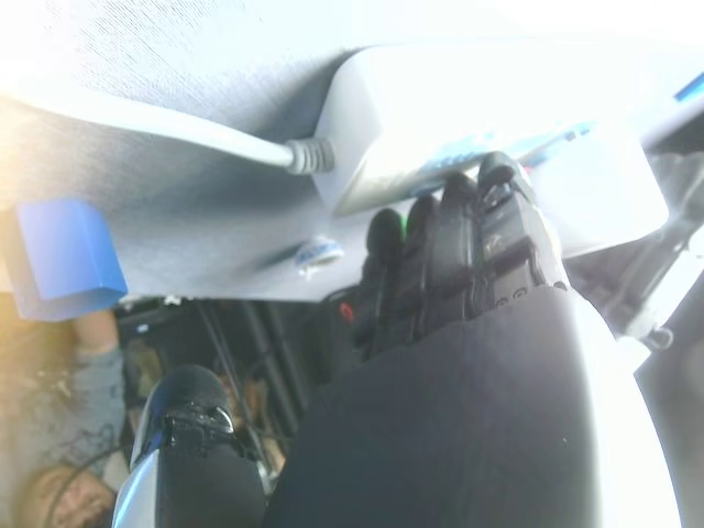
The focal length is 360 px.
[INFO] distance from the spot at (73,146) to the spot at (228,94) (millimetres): 46
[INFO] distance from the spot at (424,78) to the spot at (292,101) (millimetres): 44
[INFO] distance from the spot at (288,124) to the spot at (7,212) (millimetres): 95
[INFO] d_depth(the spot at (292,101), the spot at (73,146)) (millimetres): 21
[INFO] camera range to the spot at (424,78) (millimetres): 113
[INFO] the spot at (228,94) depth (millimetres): 107
